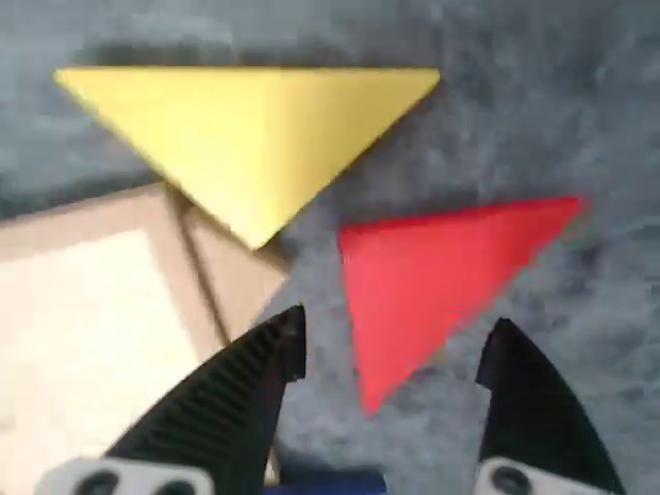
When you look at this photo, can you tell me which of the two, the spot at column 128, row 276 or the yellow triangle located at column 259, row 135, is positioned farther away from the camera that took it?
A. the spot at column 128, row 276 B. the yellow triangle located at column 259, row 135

A.

